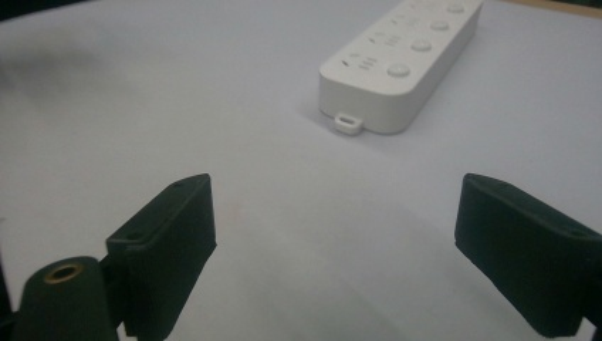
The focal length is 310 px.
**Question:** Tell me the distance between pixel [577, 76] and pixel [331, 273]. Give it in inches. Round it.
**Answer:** 10 in

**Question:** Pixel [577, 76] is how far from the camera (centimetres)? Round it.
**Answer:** It's 25 cm away.

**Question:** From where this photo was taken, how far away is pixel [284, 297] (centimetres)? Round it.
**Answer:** Around 13 cm.

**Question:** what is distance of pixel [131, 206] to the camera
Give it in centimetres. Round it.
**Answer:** Roughly 18 cm.

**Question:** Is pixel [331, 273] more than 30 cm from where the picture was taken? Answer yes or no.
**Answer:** No.

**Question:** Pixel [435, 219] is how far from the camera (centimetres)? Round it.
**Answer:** About 16 cm from the camera.

